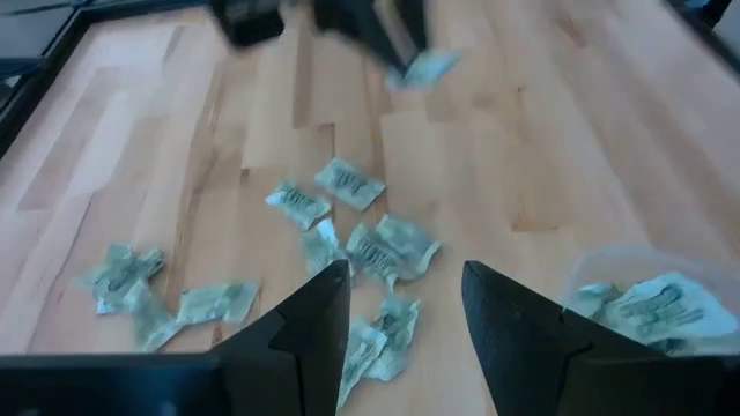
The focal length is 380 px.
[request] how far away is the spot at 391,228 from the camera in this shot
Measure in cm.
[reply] 28.0 centimeters.
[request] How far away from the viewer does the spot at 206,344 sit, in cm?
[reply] 25.4 centimeters.
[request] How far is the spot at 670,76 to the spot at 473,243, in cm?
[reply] 25.8 centimeters.
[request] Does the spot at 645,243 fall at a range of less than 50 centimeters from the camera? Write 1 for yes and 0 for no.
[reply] 1
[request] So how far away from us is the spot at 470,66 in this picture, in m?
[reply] 0.383 meters.
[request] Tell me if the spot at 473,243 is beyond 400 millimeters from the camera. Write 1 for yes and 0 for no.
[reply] 0
